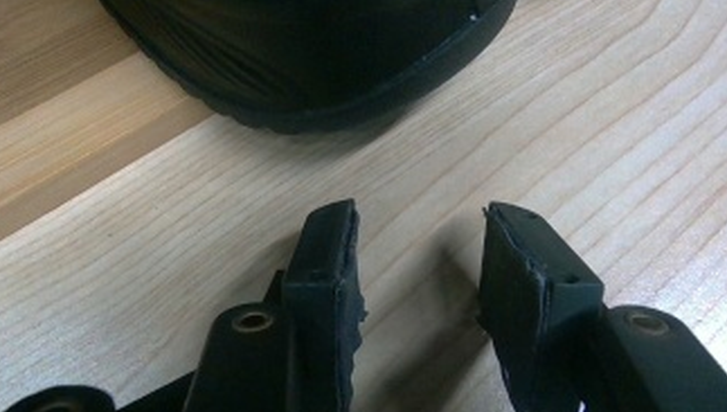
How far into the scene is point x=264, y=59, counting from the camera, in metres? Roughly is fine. About 0.09 m.
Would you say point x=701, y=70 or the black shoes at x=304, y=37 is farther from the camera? Point x=701, y=70 is further.
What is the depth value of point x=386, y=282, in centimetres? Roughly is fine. Estimated at 11 cm.
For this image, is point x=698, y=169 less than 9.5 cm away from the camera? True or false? false
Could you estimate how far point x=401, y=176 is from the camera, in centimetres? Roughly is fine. 12 cm.
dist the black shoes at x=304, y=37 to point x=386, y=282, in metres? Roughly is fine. Best guess: 0.05 m.
